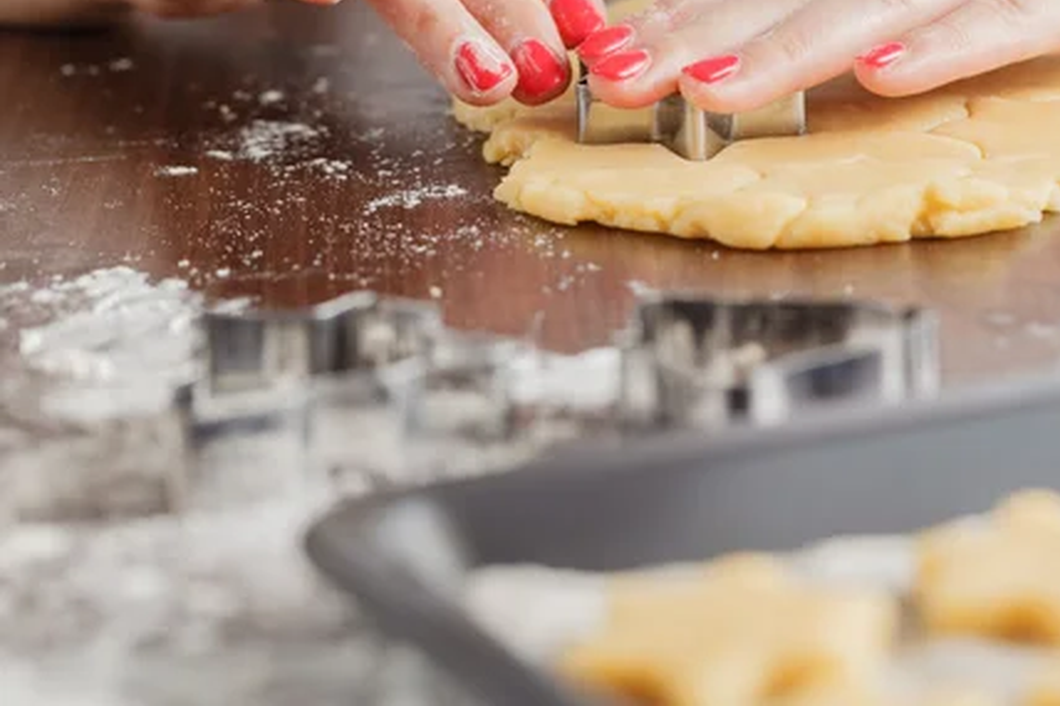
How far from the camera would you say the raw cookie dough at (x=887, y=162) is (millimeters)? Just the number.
703
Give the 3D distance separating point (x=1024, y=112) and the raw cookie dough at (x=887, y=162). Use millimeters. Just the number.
52
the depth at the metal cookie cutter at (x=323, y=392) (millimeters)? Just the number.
569
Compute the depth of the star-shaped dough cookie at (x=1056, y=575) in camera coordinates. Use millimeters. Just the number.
505
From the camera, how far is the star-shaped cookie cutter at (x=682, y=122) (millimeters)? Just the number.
726
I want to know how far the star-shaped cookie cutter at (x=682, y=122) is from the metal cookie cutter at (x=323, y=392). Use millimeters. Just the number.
176
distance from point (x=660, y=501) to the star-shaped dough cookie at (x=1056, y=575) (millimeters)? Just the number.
65
